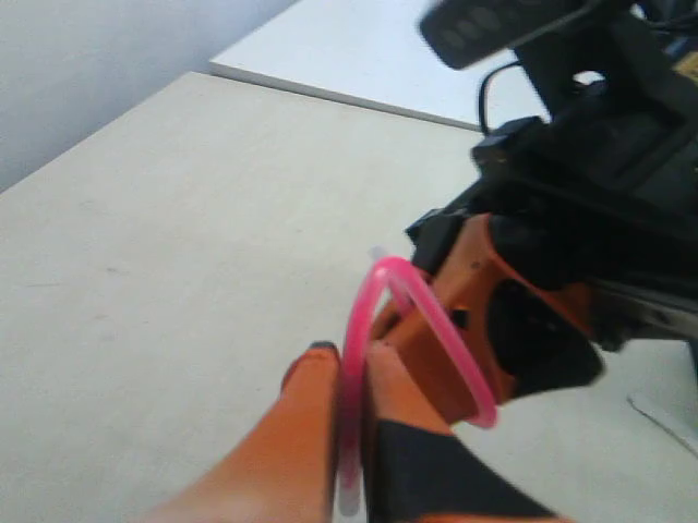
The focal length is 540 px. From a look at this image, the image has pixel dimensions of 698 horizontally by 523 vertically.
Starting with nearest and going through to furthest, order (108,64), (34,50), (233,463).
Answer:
(233,463) → (34,50) → (108,64)

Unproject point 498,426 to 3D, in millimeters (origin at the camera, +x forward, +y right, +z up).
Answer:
(395, 111, -138)

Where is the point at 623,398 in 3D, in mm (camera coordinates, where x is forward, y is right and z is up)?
(423, 216, -126)

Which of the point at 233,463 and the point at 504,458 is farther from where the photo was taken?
the point at 504,458

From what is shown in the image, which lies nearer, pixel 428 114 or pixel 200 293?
pixel 200 293

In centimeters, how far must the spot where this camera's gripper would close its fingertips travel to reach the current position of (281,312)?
35.0

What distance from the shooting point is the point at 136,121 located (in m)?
0.70

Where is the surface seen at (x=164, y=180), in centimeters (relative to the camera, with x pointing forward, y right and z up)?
(60.1, -20.3, 6.4)

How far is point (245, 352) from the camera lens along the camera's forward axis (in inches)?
16.83

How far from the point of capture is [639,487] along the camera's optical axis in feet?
1.21

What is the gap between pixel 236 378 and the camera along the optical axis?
408 mm

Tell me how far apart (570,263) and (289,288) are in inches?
12.88

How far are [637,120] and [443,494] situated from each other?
6.33 inches

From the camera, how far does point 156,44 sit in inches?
31.62

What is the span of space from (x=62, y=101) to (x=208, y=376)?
18.00 inches

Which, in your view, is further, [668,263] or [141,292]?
[141,292]

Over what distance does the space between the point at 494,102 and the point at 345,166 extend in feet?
0.98

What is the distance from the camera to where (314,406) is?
0.09 metres

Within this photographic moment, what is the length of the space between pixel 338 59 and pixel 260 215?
0.45 metres

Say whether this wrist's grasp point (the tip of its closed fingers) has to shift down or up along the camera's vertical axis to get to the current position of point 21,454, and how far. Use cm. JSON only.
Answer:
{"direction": "down", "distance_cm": 10.7}

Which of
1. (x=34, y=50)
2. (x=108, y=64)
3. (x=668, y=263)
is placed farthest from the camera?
(x=108, y=64)

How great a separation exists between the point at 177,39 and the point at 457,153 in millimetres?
475

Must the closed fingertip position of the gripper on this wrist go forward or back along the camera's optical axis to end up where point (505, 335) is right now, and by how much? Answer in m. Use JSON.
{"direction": "forward", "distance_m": 0.074}

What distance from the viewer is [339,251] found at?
0.53m

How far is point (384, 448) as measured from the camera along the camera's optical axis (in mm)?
75

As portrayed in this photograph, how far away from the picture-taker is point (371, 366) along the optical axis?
0.10 metres

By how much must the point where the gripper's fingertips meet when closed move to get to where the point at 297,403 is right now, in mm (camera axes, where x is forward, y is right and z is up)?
(-32, -10, 5)
